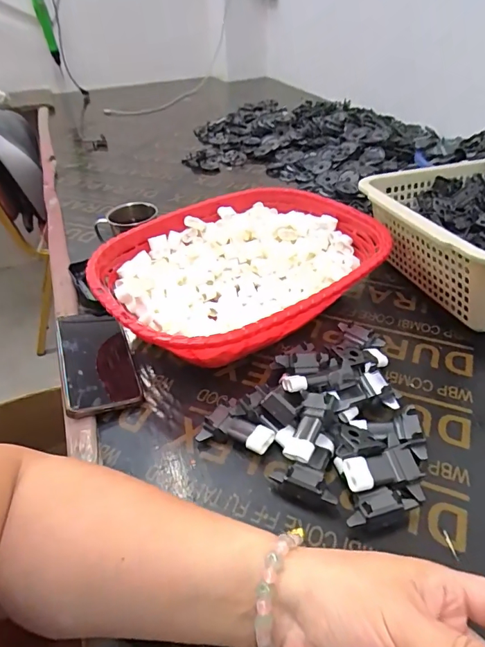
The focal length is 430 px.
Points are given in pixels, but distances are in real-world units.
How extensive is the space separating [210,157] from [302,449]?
2.678 feet

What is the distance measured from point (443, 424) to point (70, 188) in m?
0.876

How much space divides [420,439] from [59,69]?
6.857 feet

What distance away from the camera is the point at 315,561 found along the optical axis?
244 millimetres

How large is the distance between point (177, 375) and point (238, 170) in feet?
2.097

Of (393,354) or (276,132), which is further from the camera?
(276,132)

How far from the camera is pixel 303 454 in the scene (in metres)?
0.372

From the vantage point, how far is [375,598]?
0.219 m

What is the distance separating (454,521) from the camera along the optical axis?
0.348 meters

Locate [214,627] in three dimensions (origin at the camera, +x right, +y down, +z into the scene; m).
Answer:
(-0.016, 0.176, 0.251)

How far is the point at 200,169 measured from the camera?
3.289 feet

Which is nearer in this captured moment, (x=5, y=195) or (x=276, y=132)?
(x=276, y=132)

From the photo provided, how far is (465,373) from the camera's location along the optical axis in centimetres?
47.1

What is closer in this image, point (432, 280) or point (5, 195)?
point (432, 280)

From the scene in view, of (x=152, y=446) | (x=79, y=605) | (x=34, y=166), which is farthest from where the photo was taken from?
(x=34, y=166)

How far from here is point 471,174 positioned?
650 millimetres

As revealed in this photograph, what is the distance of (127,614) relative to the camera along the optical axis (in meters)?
0.267

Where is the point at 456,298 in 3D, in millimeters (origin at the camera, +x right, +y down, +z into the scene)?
(245, -28, 496)

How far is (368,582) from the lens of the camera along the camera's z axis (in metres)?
0.228

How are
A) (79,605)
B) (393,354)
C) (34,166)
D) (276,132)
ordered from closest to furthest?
(79,605)
(393,354)
(276,132)
(34,166)

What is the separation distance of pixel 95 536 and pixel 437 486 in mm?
278

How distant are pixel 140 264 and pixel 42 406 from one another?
0.318 metres

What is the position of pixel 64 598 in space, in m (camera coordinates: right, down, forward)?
(-0.113, 0.175, 0.274)
